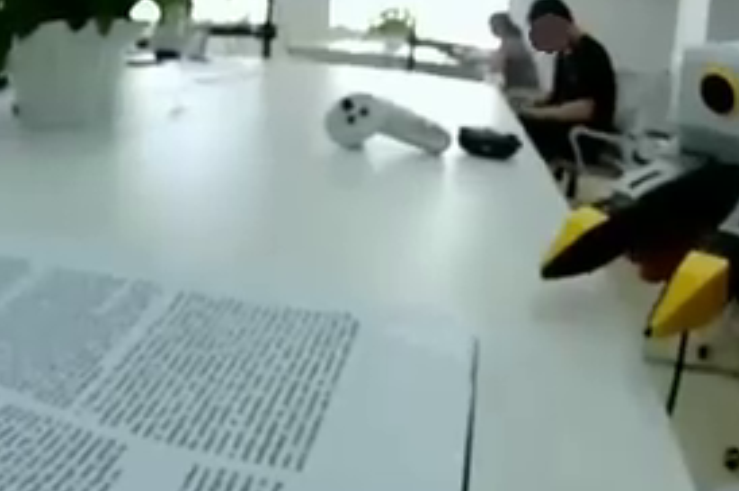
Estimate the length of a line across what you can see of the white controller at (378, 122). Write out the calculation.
Real span ≈ 11.6 cm
Endpoints: (327, 119), (438, 126)
Span in the image = √((438 − 327)² + (126 − 119)²) = 111 px
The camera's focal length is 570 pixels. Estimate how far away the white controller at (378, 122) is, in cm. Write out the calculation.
Depth = focal length × real span ÷ span in the image = 570 × 11.6 ÷ 111 = 59.6 cm
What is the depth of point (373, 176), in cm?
48.3
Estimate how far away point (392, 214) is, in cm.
39.5
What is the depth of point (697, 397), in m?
1.53
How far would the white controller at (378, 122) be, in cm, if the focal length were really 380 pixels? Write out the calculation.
Depth = focal length × real span ÷ span in the image = 380 × 11.6 ÷ 111 = 39.7 cm
